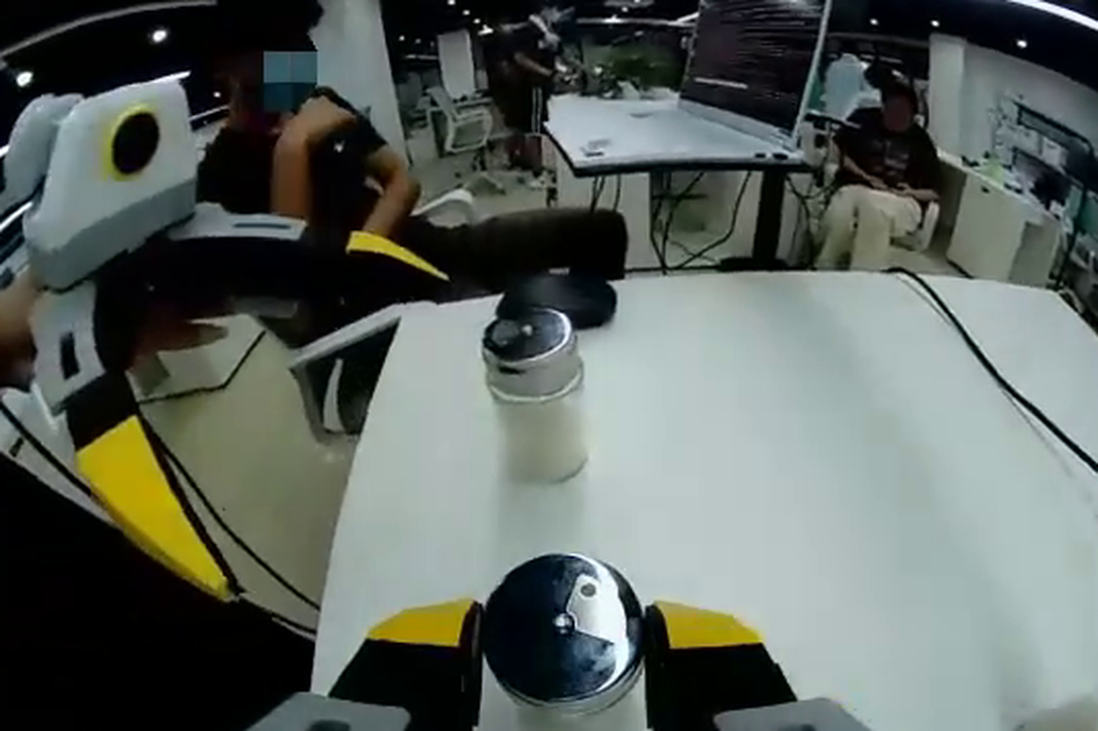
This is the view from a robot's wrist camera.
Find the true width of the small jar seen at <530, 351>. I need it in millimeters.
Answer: Roughly 40 mm.
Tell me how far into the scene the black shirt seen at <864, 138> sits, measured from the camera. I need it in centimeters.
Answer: Roughly 131.6 cm.
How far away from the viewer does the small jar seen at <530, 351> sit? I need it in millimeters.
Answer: Roughly 185 mm.
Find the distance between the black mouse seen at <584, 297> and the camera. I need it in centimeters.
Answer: Roughly 34.8 cm.
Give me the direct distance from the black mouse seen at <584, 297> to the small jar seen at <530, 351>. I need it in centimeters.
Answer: Roughly 17.9 cm.
